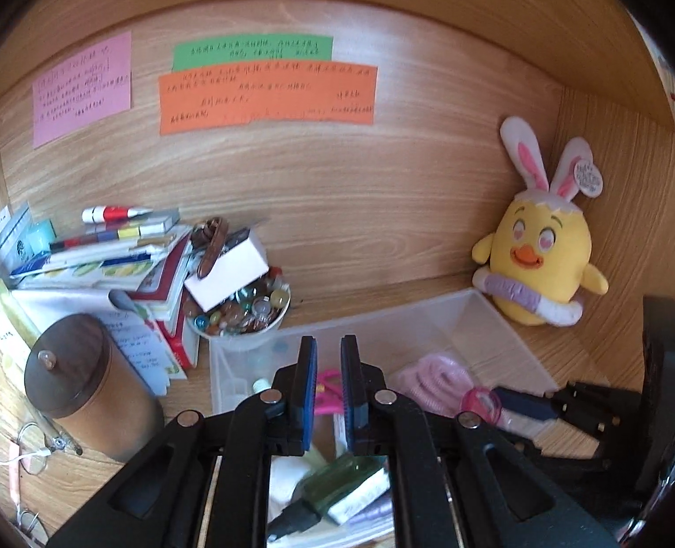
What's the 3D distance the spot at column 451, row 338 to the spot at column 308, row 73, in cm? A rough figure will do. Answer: 32 cm
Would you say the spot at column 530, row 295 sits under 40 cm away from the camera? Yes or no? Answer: yes
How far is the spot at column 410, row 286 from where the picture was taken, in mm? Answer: 382 mm
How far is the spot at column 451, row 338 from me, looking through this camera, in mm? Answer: 298 mm
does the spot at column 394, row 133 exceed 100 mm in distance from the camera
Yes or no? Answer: yes
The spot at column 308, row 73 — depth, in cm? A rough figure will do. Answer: 20 cm
